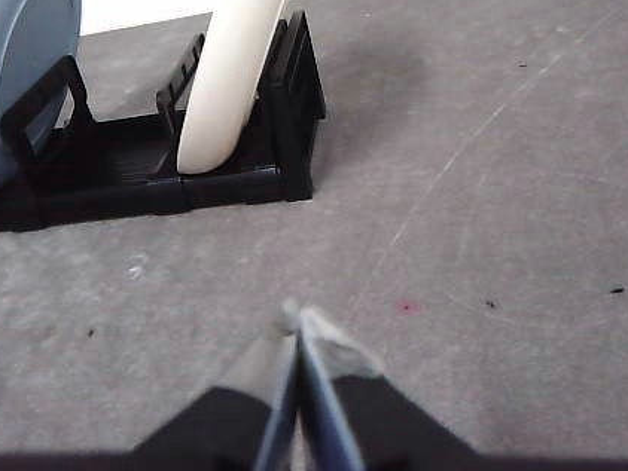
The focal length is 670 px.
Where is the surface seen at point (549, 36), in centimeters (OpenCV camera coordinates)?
(18.1, -15.3, 51.2)

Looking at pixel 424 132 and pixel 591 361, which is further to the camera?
pixel 424 132

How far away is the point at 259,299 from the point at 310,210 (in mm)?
76

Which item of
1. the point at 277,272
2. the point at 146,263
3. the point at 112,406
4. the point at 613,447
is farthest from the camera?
the point at 146,263

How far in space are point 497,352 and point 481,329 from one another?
0.01 metres

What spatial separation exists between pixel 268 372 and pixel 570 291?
9.01 inches

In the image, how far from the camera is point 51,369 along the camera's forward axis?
326mm

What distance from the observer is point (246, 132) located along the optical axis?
0.39 metres

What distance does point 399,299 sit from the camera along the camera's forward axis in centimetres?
31.6

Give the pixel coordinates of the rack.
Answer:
(112, 176)

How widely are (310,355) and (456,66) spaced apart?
436mm

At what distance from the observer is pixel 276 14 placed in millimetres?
324

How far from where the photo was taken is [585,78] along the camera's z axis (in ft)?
1.47

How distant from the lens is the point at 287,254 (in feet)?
1.19

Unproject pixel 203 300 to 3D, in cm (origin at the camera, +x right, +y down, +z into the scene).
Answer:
(-5.7, 3.3, 34.4)

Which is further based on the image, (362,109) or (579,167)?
(362,109)

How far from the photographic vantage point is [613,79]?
0.44 metres

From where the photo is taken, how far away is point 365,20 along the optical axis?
2.056 ft
